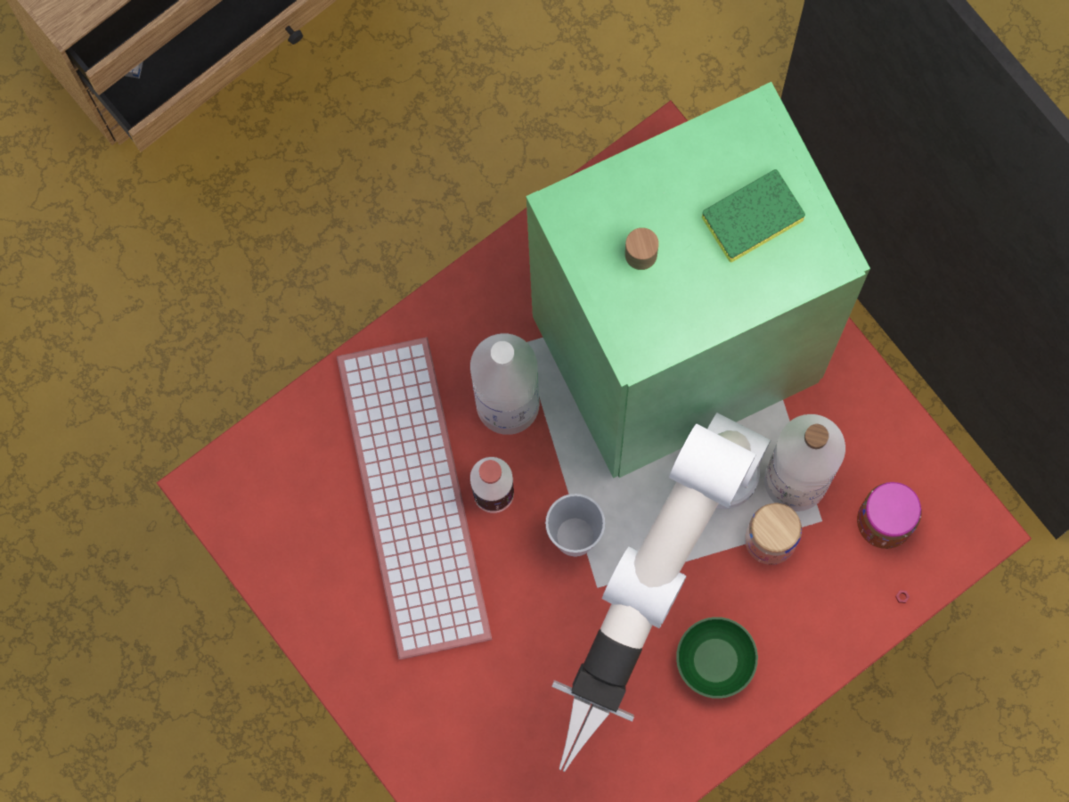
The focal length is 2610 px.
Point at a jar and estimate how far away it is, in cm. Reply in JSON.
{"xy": [773, 534], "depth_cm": 348.9}
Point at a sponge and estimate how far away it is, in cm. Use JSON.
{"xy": [753, 216], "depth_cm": 306.3}
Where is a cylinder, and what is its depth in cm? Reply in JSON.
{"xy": [641, 249], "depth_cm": 303.0}
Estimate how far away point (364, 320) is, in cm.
463.9
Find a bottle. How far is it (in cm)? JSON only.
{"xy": [505, 383], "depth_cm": 338.2}
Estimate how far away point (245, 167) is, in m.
4.702
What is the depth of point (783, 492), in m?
3.507
